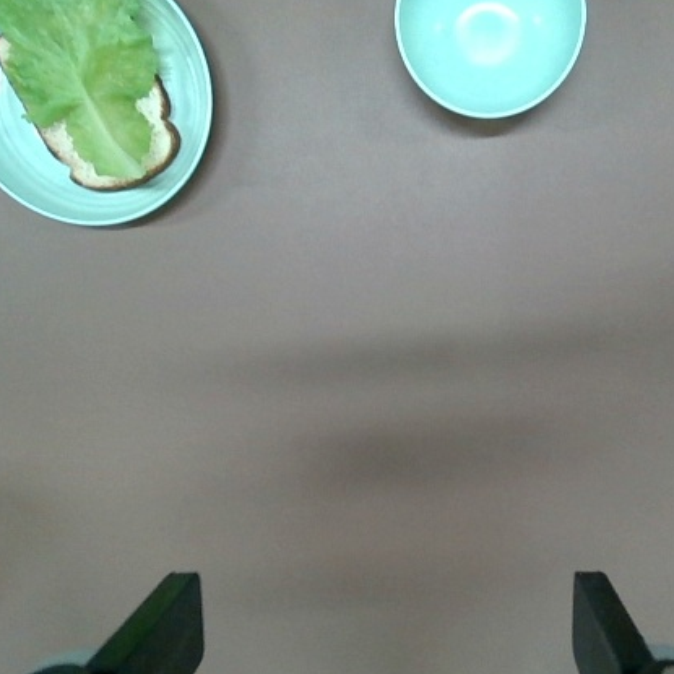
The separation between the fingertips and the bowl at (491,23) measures 447 mm.
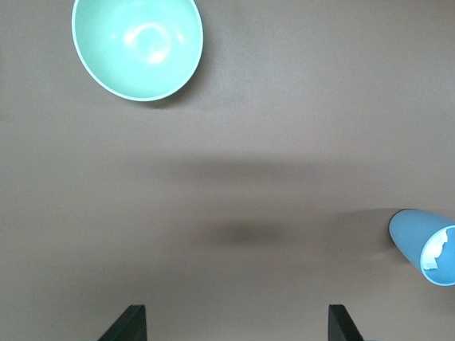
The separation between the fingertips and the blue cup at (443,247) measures 376 mm.
